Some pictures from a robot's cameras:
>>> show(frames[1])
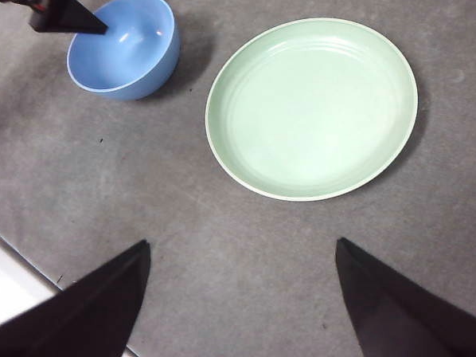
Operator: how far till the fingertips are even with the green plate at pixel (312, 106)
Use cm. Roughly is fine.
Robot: The green plate at pixel (312, 106): 26 cm.
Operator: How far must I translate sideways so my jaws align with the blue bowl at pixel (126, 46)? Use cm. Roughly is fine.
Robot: 15 cm left.
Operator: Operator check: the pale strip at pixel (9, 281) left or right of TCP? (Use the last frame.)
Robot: Going by the photo, left.
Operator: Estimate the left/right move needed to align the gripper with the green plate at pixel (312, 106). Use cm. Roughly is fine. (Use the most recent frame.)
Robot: 7 cm right or so.
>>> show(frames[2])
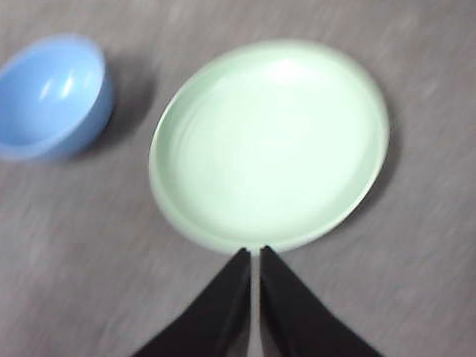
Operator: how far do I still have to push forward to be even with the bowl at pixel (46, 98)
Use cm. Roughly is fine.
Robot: 36 cm ahead.
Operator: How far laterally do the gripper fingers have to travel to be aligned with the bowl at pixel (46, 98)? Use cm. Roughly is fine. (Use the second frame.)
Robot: Around 22 cm left.
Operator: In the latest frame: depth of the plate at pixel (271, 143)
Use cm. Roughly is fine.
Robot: It's about 40 cm away.
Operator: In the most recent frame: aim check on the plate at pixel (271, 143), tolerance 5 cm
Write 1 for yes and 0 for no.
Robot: 0
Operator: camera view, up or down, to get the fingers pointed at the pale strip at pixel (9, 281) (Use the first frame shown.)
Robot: Down, toward the pale strip at pixel (9, 281).
